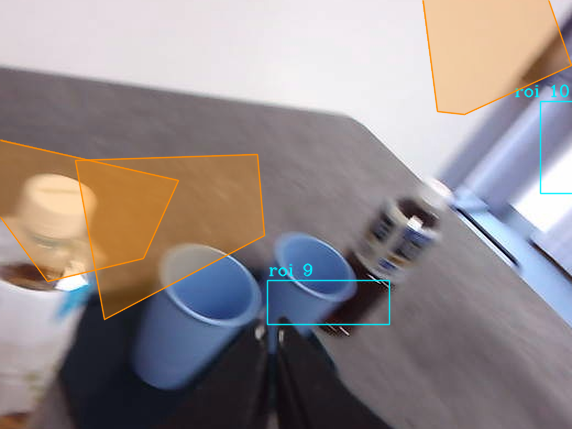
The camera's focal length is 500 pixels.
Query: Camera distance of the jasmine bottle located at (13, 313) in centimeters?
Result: 25.1 cm
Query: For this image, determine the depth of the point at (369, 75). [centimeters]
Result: 115.1 cm
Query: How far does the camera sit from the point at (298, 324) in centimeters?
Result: 48.2 cm
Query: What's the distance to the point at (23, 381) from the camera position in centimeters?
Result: 28.3 cm
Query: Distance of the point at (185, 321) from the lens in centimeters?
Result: 36.9 cm
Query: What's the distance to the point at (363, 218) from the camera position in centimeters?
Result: 85.0 cm
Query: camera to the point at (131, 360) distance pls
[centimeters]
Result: 43.6 cm
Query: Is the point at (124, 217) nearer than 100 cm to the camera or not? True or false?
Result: true
